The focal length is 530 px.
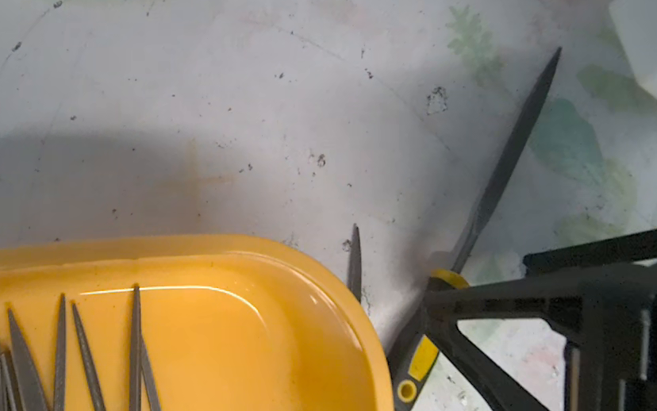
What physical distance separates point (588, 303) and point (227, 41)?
154 millimetres

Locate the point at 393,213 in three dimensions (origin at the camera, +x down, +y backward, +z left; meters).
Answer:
(0.004, -0.243, -0.025)

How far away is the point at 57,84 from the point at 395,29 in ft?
0.48

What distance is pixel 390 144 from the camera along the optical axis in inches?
9.59

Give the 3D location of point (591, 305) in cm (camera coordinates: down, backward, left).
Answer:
(2.6, -16.4, -7.0)

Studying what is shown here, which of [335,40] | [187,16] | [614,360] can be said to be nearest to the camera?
[614,360]

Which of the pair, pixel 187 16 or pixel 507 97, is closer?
pixel 187 16

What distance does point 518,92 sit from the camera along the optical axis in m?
0.27

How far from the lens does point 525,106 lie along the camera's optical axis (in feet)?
0.88

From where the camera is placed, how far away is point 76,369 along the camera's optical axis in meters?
0.19

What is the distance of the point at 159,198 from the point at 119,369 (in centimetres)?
6.4

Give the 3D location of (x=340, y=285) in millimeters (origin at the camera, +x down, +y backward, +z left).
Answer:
(22, -161, -2)

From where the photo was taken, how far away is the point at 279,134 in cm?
22.6

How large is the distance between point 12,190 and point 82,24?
0.07 m

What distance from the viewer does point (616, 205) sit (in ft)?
0.93

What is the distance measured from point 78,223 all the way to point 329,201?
104 millimetres

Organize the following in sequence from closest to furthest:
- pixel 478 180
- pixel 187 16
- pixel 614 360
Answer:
1. pixel 614 360
2. pixel 187 16
3. pixel 478 180

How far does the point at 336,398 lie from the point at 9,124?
0.15 meters

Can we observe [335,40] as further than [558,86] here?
No

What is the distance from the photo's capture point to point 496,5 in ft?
0.87

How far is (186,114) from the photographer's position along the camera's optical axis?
212 millimetres

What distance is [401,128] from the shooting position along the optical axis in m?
0.25

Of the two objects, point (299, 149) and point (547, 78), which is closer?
point (299, 149)
